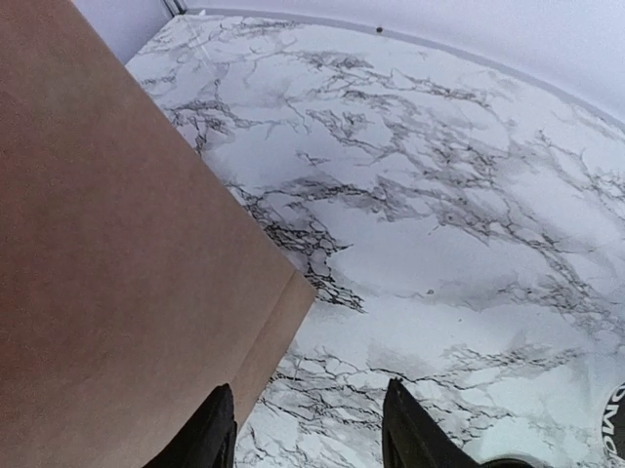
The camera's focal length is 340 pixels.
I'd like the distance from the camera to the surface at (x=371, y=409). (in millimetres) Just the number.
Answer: 230
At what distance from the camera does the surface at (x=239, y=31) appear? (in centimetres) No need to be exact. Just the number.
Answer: 45
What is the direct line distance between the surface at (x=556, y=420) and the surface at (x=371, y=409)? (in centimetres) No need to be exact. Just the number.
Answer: 16
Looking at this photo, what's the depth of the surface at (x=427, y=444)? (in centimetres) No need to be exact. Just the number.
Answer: 6
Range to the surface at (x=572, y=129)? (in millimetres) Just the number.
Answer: 278
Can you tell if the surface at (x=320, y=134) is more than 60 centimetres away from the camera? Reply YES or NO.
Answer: NO
